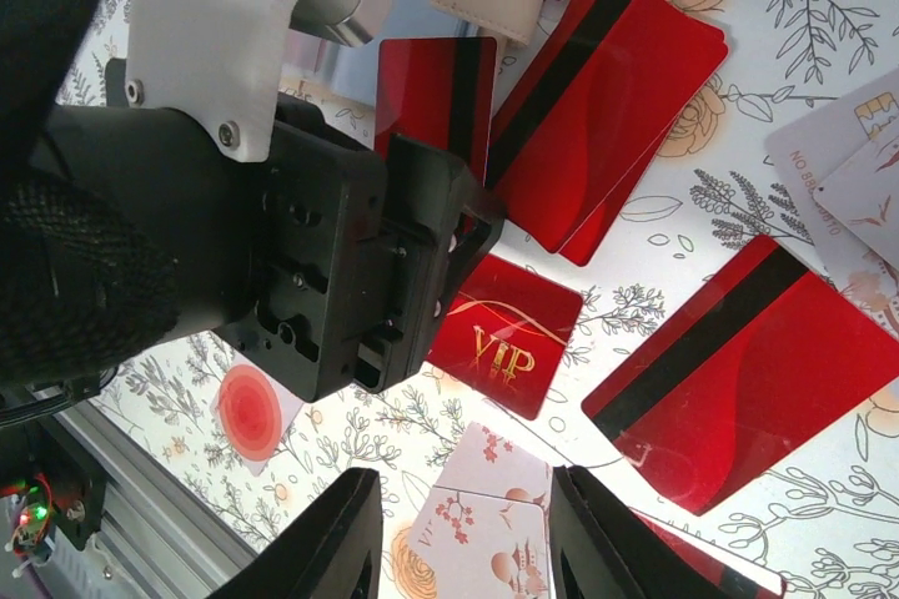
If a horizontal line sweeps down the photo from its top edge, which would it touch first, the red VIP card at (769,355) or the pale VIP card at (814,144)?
the pale VIP card
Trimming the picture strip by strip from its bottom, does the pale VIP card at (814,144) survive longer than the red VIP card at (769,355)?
yes
